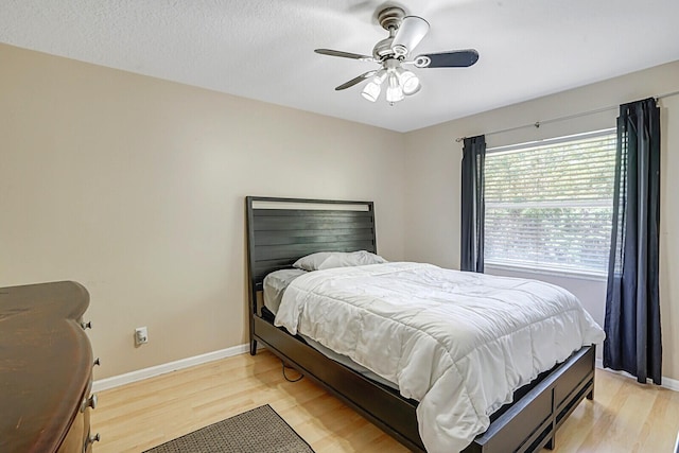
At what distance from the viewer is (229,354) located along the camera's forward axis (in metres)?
3.12

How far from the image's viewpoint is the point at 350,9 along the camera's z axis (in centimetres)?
182

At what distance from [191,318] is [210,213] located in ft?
3.03

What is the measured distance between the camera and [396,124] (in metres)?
4.15

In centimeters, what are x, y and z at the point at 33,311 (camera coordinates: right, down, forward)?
(-104, 29, 115)

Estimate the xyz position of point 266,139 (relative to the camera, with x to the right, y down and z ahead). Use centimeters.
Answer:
(-71, -85, 332)

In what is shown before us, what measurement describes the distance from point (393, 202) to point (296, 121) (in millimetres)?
1665

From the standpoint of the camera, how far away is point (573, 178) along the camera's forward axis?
9.87ft

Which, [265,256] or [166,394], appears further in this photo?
[265,256]

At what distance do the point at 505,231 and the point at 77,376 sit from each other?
3612mm

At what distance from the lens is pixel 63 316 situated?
1.10 metres

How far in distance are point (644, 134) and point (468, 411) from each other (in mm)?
2552

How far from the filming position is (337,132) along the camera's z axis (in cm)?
387

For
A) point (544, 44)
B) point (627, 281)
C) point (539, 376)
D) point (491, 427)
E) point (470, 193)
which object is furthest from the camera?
point (470, 193)

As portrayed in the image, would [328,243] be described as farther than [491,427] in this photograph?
Yes

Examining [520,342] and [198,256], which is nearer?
[520,342]

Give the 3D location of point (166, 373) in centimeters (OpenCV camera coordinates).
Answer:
(-141, 120, 276)

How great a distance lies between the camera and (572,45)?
2223 millimetres

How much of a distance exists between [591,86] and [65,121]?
4.11 m

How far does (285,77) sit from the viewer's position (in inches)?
107

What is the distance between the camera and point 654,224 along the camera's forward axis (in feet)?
8.29

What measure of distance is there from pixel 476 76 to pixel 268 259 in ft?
7.92

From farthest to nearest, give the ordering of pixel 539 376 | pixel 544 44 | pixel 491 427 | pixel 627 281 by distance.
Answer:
pixel 627 281
pixel 544 44
pixel 539 376
pixel 491 427
